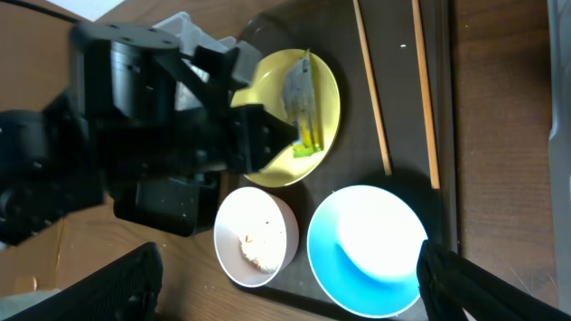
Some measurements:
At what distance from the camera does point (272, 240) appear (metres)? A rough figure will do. 0.38 metres
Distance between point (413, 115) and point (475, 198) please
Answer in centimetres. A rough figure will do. 10 centimetres
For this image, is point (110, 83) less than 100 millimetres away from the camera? no
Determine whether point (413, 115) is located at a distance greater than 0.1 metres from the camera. yes
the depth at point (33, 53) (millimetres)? 786 millimetres
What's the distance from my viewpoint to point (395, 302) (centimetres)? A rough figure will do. 27 centimetres
